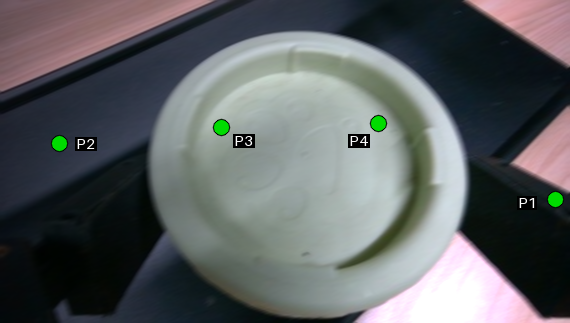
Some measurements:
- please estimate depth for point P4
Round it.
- Approx. 3 in.
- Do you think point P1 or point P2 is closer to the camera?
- Point P1.
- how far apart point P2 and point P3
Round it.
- Approx. 5 in.
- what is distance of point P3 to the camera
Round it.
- Approx. 3 in.
